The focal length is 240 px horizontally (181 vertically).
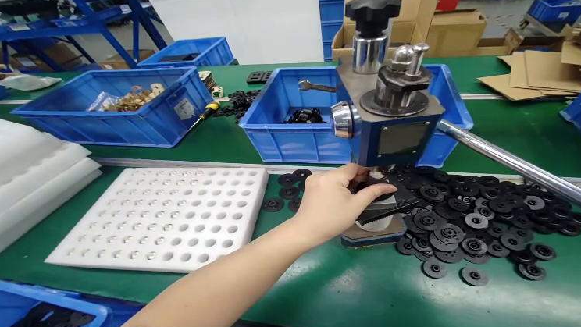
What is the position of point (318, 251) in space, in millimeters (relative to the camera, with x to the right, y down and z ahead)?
(54, 226, 452)

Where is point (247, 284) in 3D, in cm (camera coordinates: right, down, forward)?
(-4.5, 16.9, 25.0)

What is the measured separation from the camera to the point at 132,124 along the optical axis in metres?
0.778

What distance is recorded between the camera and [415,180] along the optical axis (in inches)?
20.17

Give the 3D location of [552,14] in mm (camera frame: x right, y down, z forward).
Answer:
(3651, -2740, 3314)

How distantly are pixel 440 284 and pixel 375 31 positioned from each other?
1.582 ft

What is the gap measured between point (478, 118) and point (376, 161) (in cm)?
71.9

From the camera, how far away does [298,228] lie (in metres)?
0.255

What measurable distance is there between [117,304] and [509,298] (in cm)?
68.0

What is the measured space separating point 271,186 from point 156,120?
18.05 inches

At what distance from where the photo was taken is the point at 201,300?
0.241 meters

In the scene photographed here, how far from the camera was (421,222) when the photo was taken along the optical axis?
441mm

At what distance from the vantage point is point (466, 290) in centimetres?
35.6

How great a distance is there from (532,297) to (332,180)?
1.428 feet

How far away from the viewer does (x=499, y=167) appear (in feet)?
1.802

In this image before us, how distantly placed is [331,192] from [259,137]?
393 millimetres

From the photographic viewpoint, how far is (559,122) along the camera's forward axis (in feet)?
2.207

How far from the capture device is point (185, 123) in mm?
911
